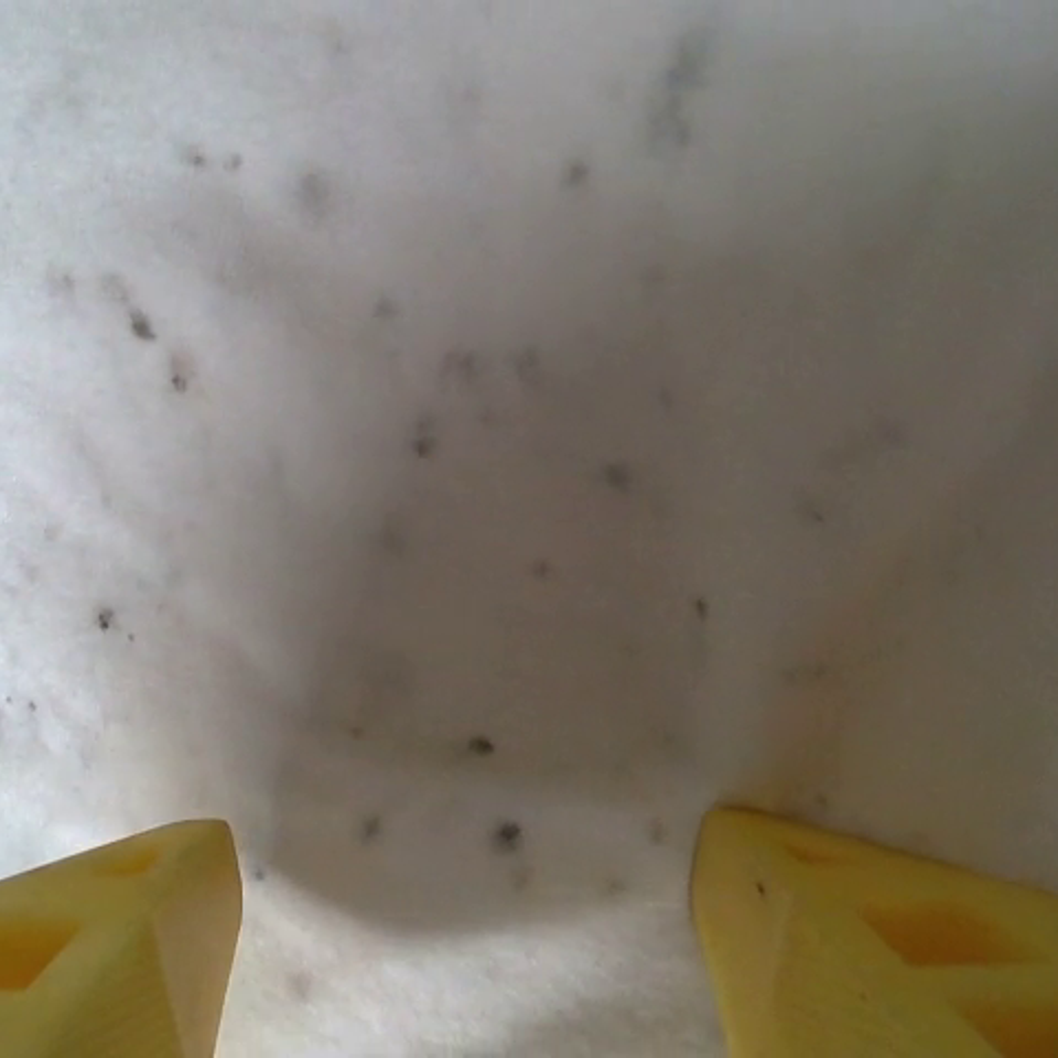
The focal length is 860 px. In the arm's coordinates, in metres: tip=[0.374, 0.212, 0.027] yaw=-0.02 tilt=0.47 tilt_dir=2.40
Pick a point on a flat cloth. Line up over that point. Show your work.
Flat cloth: at (455, 397)
Spot straight below the gripper: (471, 856)
Offset right in the image ~ 0.001 m
Offset up in the image ~ 0.049 m
Image right, in the arm's axes = (cos(yaw), sin(yaw)) = (cos(-0.02), sin(-0.02)) = (1.000, -0.020)
Image up, in the arm's axes = (-sin(yaw), cos(yaw)) = (0.020, 1.000)
Move = offset right * image right + offset up * image up = 0.001 * (1.000, -0.020) + 0.049 * (0.020, 1.000) = (0.002, 0.049) m
Goal = tip + move = (0.374, 0.212) + (0.002, 0.049) = (0.376, 0.261) m
Length of the move = sqrt(0.002**2 + 0.049**2) = 0.049 m
Lined up already (within 0.02 m)? 0.049 >= 0.02, so no
